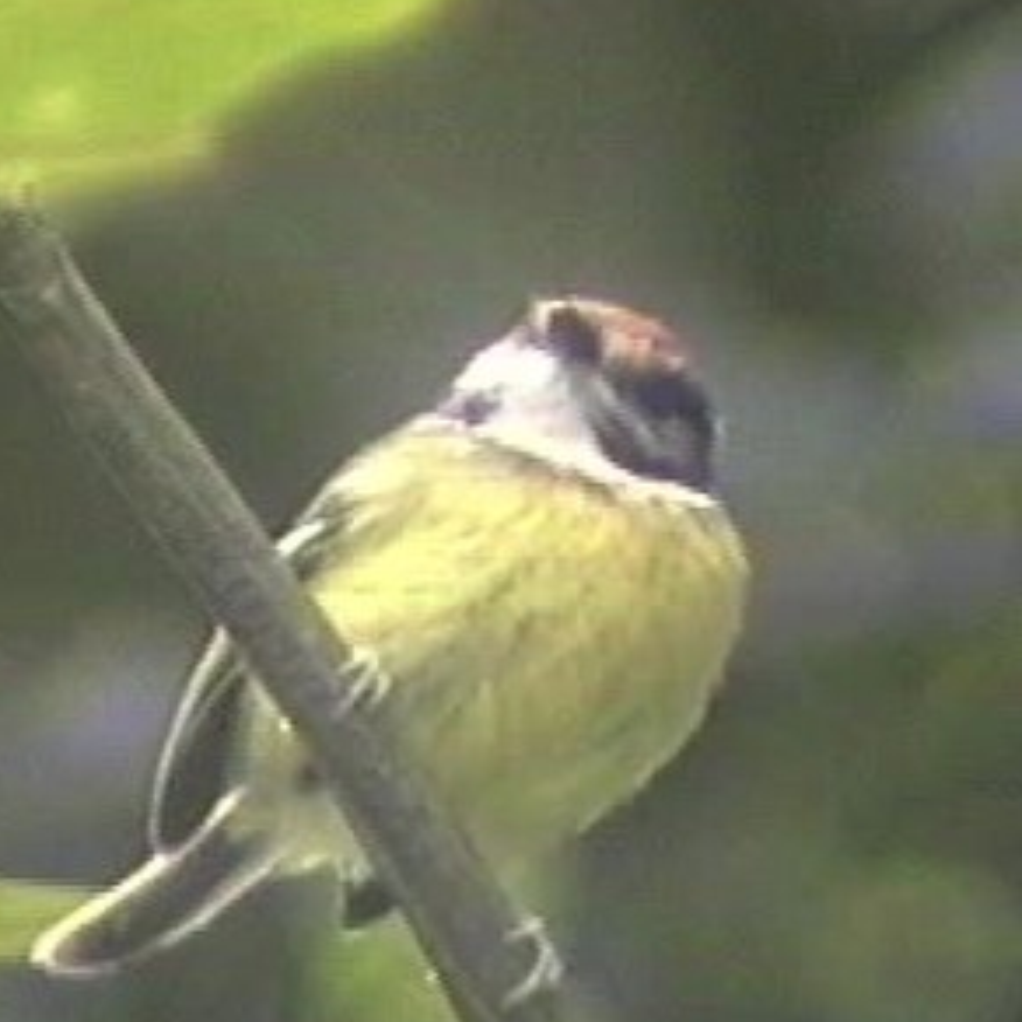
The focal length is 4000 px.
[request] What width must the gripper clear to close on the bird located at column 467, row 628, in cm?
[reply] 3 cm.
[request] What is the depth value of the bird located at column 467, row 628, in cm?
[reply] 32 cm.
